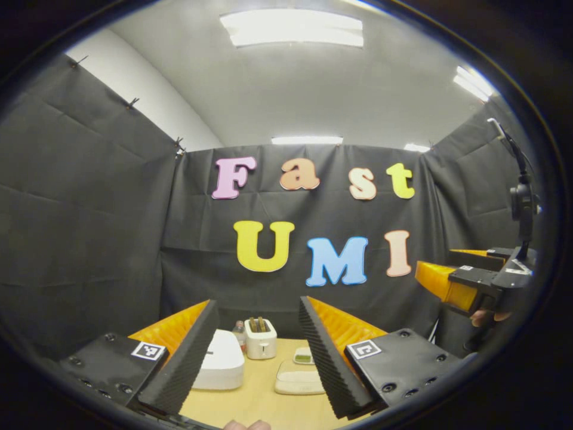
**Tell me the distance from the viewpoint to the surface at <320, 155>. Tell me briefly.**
124.9 centimetres or so.

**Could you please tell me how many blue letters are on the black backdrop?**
There is one blue letter on the backdrop.

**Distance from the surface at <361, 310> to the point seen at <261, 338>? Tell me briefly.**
Roughly 63.5 centimetres in a straight line.

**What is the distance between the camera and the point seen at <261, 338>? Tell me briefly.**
66.7 centimetres or so.

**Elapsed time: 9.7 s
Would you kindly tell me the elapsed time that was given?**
The elapsed time given is 9.7 s.

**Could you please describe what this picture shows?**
A fisheye view shows a gripper with black and orange jaws over a pale wooden table holding a few whitish items, with colourful letters on a black cloth backdrop and a second gripper at the right.

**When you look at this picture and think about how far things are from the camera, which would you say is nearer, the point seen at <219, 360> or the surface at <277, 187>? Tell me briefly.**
Pretty sure it's the point seen at <219, 360>.

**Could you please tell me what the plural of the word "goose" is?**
Geese

